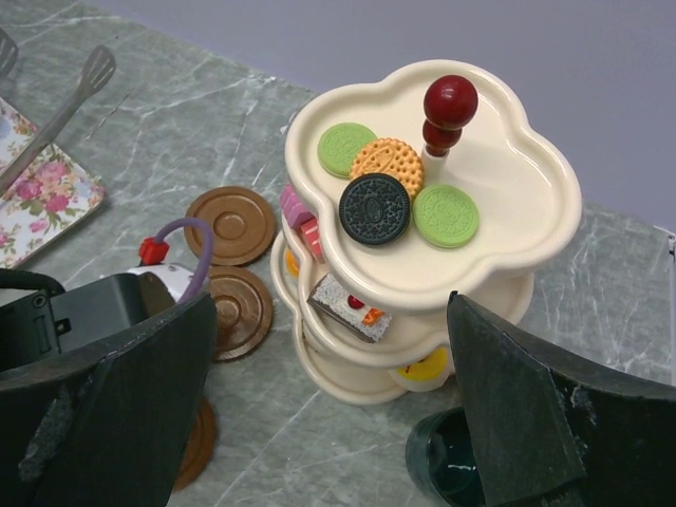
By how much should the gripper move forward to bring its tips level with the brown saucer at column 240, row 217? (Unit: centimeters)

28.3 cm

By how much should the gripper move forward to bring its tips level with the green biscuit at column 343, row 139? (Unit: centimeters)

16.8 cm

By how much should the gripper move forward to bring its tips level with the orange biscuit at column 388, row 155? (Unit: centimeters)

13.9 cm

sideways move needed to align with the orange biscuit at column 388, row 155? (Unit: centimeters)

Right by 3.2 cm

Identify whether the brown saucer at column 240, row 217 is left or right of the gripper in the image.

Left

